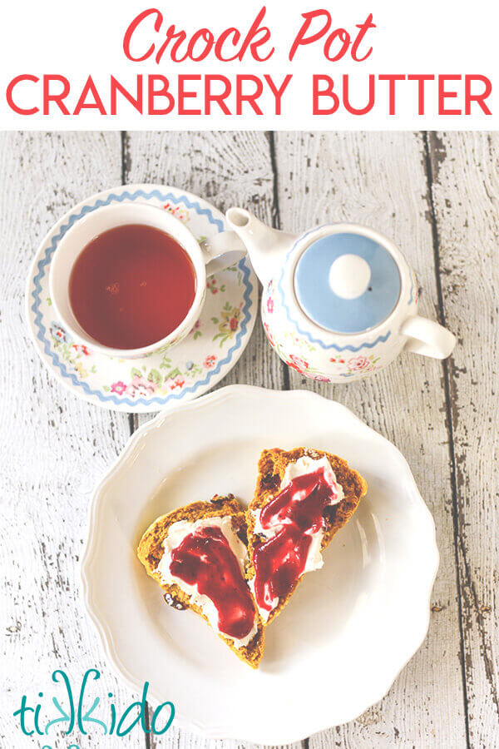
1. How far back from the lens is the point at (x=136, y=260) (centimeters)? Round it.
66cm
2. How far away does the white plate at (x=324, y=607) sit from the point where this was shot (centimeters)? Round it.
66cm
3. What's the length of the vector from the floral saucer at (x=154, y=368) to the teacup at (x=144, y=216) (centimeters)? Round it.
10cm
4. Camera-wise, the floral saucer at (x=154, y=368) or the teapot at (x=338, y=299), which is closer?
the teapot
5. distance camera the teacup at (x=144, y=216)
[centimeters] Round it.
65cm
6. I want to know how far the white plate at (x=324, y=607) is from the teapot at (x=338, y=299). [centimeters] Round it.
21cm
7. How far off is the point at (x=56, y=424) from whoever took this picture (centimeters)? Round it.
70cm
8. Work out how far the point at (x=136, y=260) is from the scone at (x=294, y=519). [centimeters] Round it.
19cm
